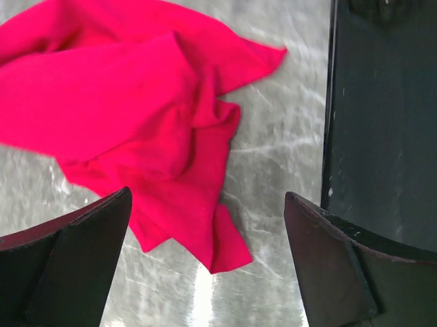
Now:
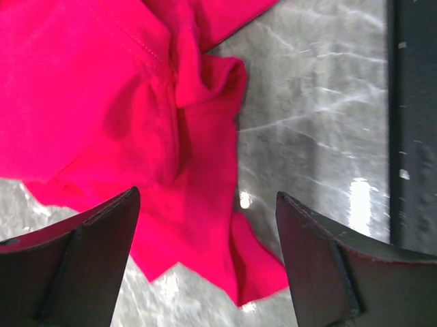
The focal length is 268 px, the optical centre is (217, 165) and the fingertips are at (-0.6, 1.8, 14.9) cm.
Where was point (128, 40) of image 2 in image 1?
[172, 79]
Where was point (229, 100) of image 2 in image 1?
[226, 129]
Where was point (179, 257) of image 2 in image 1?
[172, 232]
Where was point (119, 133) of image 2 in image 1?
[148, 136]
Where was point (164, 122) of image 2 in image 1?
[183, 134]
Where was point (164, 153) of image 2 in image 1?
[179, 154]
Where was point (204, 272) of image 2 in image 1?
[189, 246]
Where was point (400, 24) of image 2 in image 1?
[334, 104]
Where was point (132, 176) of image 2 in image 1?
[151, 166]
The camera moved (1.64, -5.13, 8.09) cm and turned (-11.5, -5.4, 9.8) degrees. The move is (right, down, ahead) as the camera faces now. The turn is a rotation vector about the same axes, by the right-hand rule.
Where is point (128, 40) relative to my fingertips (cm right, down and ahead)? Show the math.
Same point in image 1: (172, 79)
Lens distortion: small
Without the rotation = (172, 79) rotated by (11.5, 5.4, -9.8) degrees = (175, 25)
Disparity in x = 175 - 128 = 47 px
Pixels from centre = 175 - 217 = -42 px
Depth = (focal length · move right - pixels from centre · move ahead) / disparity = (268 · 1.64 - (-42) · 8.09) / 47 = (439.52 - (-339.78)) / 47 = 779.3 / 47 = 16.6 cm
Right of the camera = (x - centre x) · depth / focal length = (128 - 217) · 16.6 / 268 = -5.5 cm
Down from the camera = (y - centre y) · depth / focal length = (40 - 165) · 16.6 / 268 = -7.7 cm
From the fingertips = (right, down, depth) - fingertips = (-5.5, -7.7, 16.6) - (-0.6, 1.8, 14.9) = (-4.9, -9.5, 1.7) cm
Between the fingers? no
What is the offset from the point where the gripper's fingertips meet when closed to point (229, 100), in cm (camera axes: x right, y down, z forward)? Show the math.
Same point in image 1: (226, 129)
Lens distortion: small
Without the rotation = (226, 129) rotated by (11.5, 5.4, -9.8) degrees = (241, 68)
Disparity in y = 68 - 100 = -32 px
Pixels from centre = 68 - 165 = -97 px
Depth = (focal length · move down - pixels from centre · move ahead) / disparity = (268 · (-5.13) - (-97) · 8.09) / (-32) = (-1374.84 - (-784.73)) / (-32) = -590.11 / (-32) = 18.4 cm
Right of the camera = (x - centre x) · depth / focal length = (229 - 217) · 18.4 / 268 = 0.8 cm
Down from the camera = (y - centre y) · depth / focal length = (100 - 165) · 18.4 / 268 = -4.5 cm
From the fingertips = (right, down, depth) - fingertips = (0.8, -4.5, 18.4) - (-0.6, 1.8, 14.9) = (1.4, -6.3, 3.5) cm
Between the fingers? no
